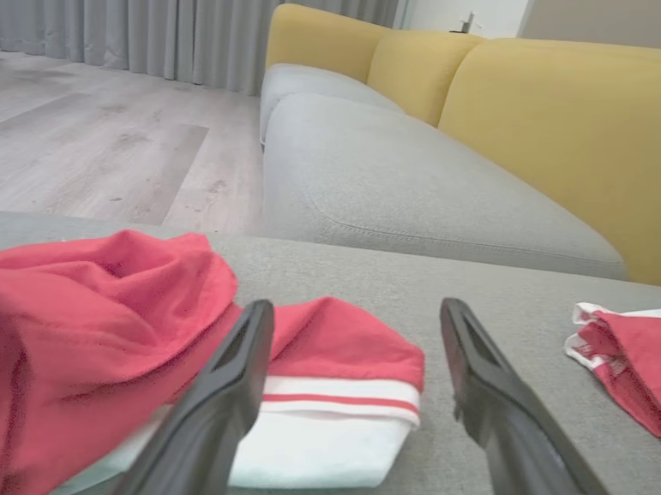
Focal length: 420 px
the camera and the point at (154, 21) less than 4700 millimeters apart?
Yes.
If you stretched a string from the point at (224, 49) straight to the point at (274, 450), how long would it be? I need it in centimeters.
363.7 centimeters.
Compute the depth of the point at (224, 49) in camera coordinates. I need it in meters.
3.337 meters.
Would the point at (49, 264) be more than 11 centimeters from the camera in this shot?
Yes.
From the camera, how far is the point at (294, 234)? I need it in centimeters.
60.3 centimeters.
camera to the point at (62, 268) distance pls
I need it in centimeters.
16.7 centimeters.
